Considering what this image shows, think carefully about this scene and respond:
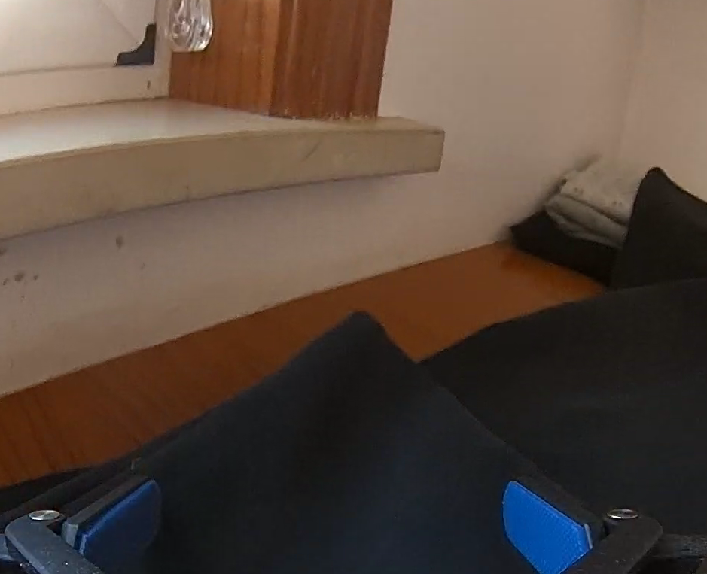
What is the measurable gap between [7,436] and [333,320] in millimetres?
196

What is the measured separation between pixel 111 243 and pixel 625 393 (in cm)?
28.0

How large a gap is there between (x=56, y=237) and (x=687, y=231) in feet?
1.688

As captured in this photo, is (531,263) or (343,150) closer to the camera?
(343,150)

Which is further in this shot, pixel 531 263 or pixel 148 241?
pixel 531 263

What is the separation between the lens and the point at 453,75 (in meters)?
0.389

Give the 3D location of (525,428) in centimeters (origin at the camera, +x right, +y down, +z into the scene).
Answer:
(8.2, 6.6, 25.2)

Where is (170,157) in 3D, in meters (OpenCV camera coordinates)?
(-0.070, -0.051, 0.206)

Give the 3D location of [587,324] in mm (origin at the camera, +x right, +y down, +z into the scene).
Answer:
(149, 22, 336)

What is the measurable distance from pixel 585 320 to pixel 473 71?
0.207 meters

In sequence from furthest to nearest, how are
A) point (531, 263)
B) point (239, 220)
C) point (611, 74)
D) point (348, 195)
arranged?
point (611, 74)
point (531, 263)
point (348, 195)
point (239, 220)

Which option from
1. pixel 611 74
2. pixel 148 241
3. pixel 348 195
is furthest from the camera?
pixel 611 74

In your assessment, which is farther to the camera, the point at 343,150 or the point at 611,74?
the point at 611,74

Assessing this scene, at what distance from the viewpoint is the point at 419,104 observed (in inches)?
14.68

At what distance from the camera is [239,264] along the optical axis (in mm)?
306

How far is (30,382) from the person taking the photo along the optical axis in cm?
22.7

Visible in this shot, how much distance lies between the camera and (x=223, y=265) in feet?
0.974

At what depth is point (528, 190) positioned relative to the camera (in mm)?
545

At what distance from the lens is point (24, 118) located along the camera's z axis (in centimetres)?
24.1

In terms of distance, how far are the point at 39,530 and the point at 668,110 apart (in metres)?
0.822

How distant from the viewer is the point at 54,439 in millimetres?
202

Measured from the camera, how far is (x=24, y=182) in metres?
0.162
